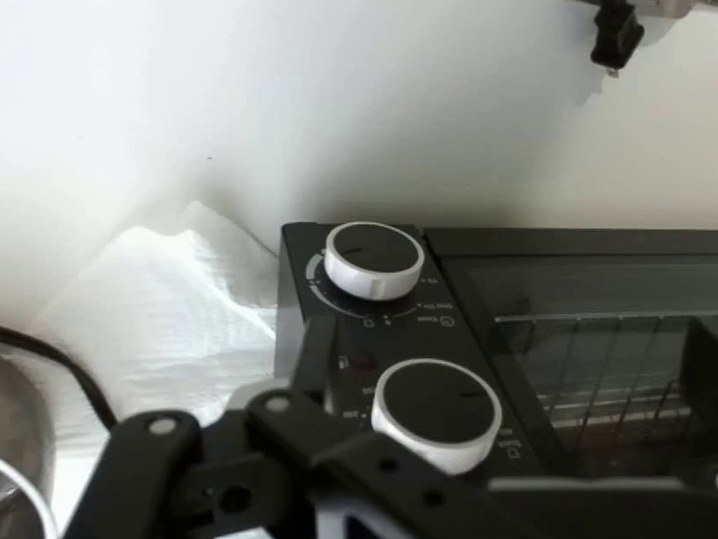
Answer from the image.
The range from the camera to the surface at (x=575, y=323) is 296 millimetres.
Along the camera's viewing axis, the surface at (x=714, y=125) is 365 millimetres out.
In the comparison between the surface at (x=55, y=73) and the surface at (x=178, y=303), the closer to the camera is the surface at (x=55, y=73).
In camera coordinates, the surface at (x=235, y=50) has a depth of 290 millimetres.
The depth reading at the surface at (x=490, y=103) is 329 millimetres.
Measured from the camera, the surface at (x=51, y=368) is 342 millimetres away.
